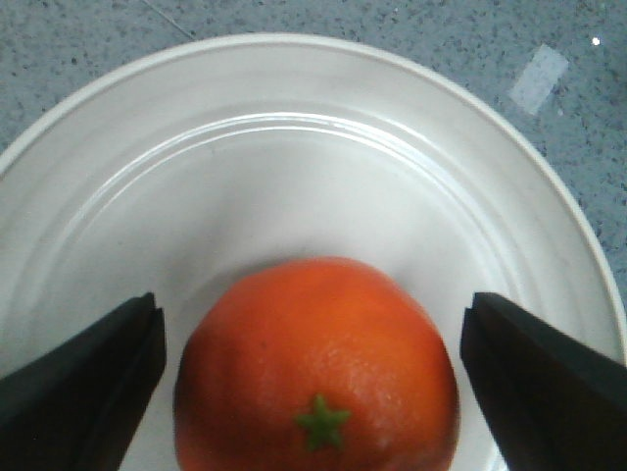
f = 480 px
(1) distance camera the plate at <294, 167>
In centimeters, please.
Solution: about 17.3 cm
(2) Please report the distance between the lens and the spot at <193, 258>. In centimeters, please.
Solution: about 15.8 cm
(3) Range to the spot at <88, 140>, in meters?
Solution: about 0.144 m
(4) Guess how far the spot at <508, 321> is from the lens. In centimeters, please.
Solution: about 9.1 cm
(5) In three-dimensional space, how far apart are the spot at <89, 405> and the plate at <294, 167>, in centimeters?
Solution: about 11.0 cm
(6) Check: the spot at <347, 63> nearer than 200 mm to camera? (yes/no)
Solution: yes
